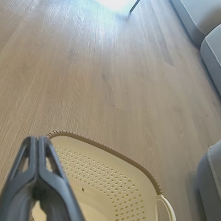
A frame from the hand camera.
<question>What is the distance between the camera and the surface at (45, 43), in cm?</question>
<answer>Roughly 92.5cm from the viewpoint.</answer>
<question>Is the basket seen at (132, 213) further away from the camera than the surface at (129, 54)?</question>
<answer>no</answer>
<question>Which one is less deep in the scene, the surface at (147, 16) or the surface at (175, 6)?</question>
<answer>The surface at (147, 16) is closer to the camera.</answer>
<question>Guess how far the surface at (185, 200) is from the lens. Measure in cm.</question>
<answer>Roughly 81.1cm from the viewpoint.</answer>
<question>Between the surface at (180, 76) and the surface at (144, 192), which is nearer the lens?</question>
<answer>The surface at (144, 192) is nearer.</answer>
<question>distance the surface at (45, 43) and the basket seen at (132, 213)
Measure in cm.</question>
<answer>About 72.5cm.</answer>
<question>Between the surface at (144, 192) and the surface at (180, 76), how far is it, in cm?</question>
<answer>roughly 101.1cm</answer>
